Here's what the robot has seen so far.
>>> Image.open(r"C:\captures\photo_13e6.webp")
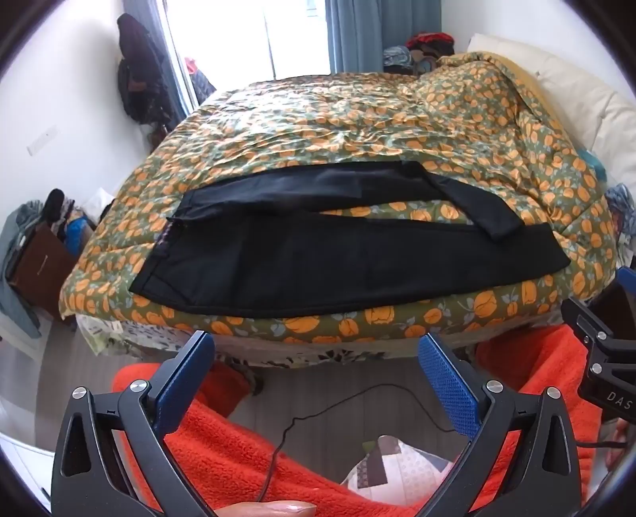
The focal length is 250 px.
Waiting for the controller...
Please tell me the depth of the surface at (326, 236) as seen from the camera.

16.9 in.

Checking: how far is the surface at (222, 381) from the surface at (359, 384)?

Close to 16.6 in.

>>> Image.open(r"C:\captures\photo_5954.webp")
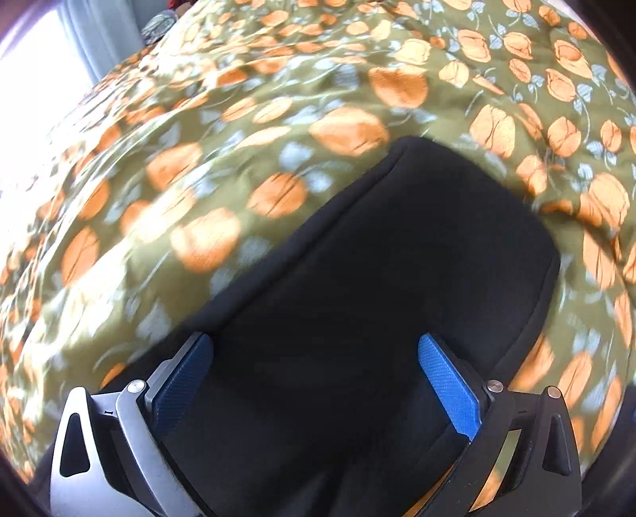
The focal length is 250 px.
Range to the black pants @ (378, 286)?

It's about 3.8 in away.

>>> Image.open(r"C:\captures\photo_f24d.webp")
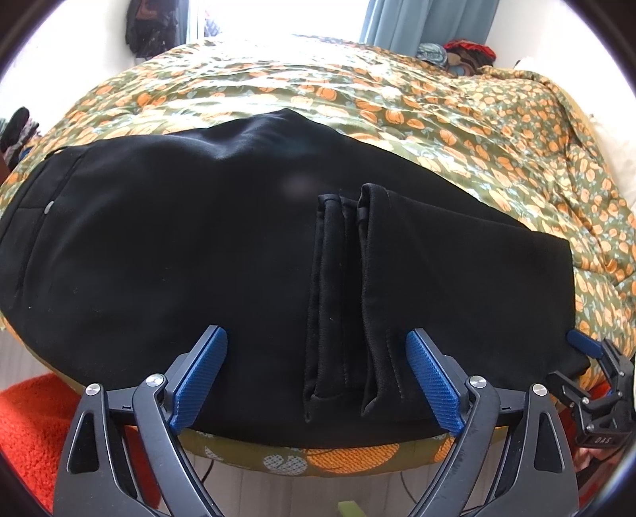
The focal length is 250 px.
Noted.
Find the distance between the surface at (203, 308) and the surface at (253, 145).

The distance is about 4.5 in.

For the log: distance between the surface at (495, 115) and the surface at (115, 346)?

Around 40.6 in.

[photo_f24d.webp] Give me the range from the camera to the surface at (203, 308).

Roughly 4.1 in from the viewpoint.

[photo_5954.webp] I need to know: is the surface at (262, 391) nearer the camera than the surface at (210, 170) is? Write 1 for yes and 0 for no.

1

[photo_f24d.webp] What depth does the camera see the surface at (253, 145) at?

The depth is 6.1 in.

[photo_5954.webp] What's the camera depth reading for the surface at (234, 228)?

Approximately 3.9 in.

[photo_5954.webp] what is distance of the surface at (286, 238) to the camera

Close to 3.9 in.

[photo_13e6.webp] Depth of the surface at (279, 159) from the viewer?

24.4 in, roughly.

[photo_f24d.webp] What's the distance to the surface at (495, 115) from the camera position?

The camera is 22.2 in from the surface at (495, 115).

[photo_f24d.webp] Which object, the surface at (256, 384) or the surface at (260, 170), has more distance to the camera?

The surface at (260, 170) is the farther one.

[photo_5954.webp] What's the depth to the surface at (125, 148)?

That's 5.4 in.

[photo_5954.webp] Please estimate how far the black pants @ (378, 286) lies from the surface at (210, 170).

Roughly 3.9 in in a straight line.

